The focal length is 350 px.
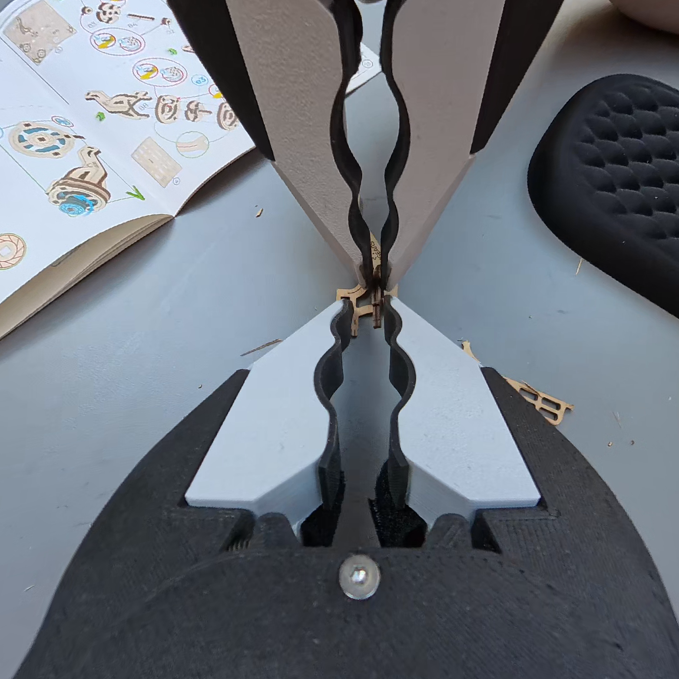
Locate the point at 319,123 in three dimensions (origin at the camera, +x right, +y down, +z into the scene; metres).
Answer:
(-0.005, -0.059, 0.096)

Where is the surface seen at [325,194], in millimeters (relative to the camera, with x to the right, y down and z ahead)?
(-4, -46, 111)

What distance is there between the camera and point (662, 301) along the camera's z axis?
166 mm

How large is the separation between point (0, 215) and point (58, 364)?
2.46 inches

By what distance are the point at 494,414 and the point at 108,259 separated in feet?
0.562

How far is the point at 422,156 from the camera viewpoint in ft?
0.326

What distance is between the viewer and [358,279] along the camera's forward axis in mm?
142

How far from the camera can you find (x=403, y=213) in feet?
0.372

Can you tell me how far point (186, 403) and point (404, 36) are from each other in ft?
0.470

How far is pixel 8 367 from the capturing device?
0.501ft

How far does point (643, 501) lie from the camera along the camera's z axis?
14.6 cm

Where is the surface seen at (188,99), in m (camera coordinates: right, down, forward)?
(-0.074, -0.120, 0.181)

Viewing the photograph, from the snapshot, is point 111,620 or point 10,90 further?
point 10,90

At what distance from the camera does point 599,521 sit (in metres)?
0.057

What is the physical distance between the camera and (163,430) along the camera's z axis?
0.486ft

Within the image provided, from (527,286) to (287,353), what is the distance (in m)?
0.133

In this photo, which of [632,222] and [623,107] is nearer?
[632,222]

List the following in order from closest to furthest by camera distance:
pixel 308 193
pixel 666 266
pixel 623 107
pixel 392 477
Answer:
pixel 392 477 < pixel 308 193 < pixel 666 266 < pixel 623 107

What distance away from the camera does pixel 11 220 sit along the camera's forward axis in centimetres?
15.0

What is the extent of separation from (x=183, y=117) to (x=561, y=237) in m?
0.202

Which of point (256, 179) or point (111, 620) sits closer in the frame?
point (111, 620)

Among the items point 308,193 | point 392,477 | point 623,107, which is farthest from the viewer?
point 623,107

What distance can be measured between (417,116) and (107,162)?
0.152 m
